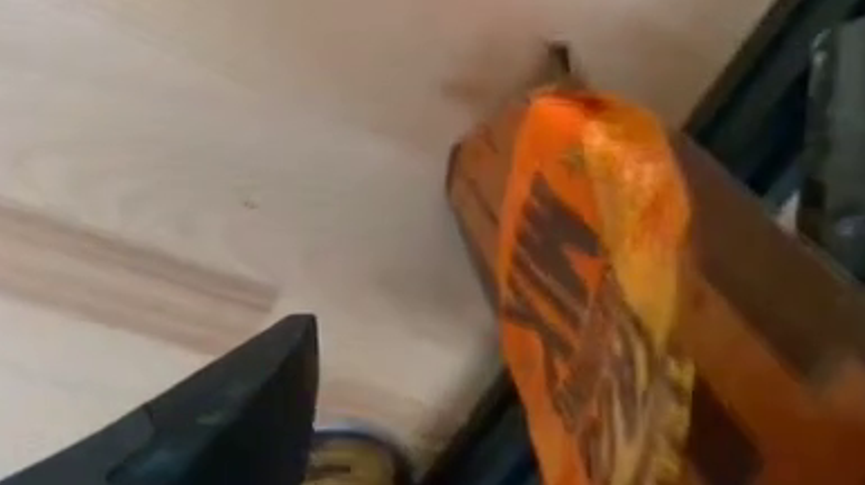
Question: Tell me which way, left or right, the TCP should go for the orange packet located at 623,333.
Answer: Right

